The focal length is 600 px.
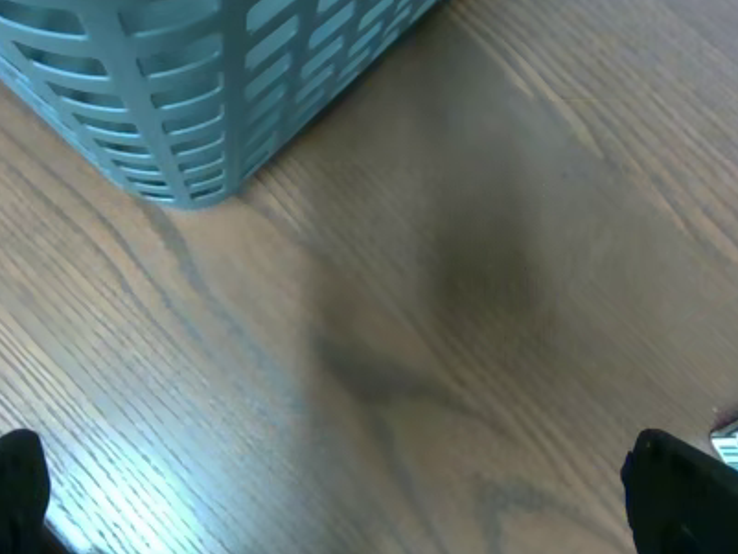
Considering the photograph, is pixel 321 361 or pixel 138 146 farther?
pixel 321 361

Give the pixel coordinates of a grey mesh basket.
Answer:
(201,54)

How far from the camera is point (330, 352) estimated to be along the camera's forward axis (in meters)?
0.34

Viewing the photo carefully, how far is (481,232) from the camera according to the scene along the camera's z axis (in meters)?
0.37

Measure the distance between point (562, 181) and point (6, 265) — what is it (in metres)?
0.34

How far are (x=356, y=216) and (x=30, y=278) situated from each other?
18.8 centimetres

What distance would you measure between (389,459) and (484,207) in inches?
6.38

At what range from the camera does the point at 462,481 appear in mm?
335

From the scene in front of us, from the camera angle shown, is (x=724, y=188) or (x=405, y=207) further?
(x=724, y=188)

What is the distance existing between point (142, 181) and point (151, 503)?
16.5 cm

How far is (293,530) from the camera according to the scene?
1.030ft

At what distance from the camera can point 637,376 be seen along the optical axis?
367 mm

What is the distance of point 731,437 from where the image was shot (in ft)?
1.15

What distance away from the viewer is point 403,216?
0.37m

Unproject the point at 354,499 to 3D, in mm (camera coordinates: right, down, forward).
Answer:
(-8, 119, 323)

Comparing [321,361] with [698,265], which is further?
[698,265]

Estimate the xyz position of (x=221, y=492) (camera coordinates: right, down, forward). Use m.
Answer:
(-0.078, 0.113, 0.312)

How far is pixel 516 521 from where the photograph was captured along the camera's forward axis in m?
0.34
